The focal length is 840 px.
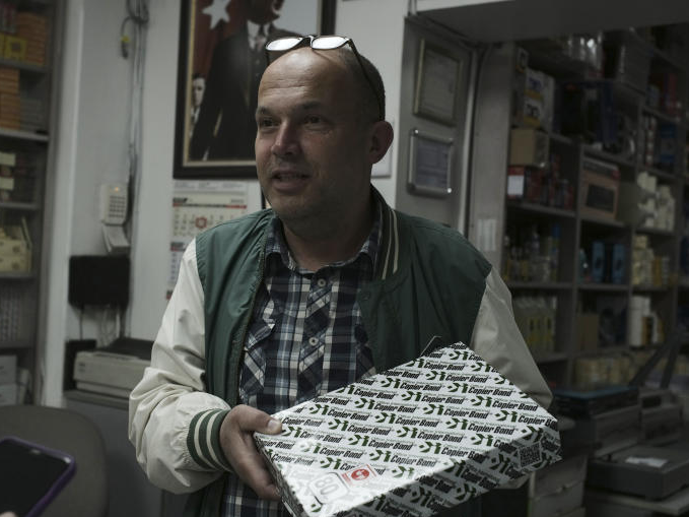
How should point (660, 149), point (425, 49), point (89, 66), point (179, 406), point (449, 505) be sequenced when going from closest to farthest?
point (449, 505) < point (179, 406) < point (425, 49) < point (89, 66) < point (660, 149)

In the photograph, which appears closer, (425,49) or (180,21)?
(425,49)

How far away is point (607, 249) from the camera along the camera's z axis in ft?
15.7

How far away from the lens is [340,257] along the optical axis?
1553mm

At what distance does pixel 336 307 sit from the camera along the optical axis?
1.50m

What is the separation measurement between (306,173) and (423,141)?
6.25 ft

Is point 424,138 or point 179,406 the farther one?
point 424,138

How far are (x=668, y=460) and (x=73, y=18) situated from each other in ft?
10.8

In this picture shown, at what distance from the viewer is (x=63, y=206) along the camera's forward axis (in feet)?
12.6

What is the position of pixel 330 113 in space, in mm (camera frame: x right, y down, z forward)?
(-25, -254, 1468)

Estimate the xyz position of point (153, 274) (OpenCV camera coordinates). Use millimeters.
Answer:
(-899, 77, 3916)

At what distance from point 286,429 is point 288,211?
0.40 meters

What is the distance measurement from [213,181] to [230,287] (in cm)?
225

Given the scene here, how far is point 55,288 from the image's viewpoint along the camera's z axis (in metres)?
3.87

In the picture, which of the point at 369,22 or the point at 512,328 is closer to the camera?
the point at 512,328

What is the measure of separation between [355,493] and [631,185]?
13.5 feet

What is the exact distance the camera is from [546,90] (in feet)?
12.9

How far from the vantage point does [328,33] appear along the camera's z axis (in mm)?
3319

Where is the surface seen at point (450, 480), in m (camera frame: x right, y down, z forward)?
(0.14, 0.30, 1.16)

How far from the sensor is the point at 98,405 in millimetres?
3571

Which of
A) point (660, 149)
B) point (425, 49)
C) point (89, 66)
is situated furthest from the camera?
point (660, 149)

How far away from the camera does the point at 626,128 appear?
15.9ft

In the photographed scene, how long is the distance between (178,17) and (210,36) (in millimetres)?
270
